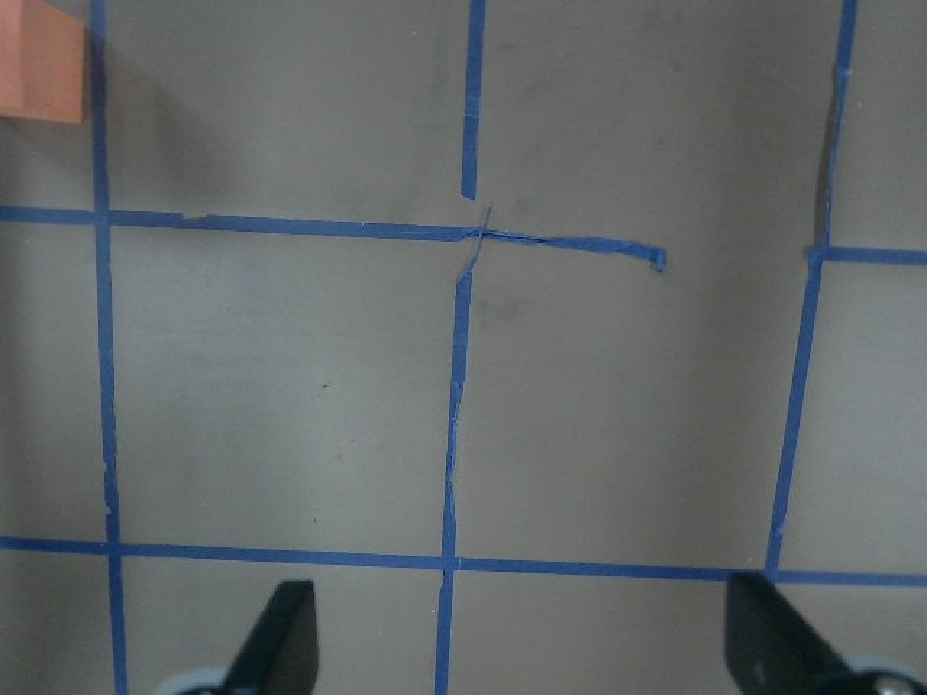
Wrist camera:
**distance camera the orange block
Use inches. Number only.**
15.4

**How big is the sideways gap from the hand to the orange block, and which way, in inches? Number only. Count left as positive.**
10.3

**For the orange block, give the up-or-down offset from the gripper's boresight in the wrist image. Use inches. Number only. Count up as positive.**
8.4

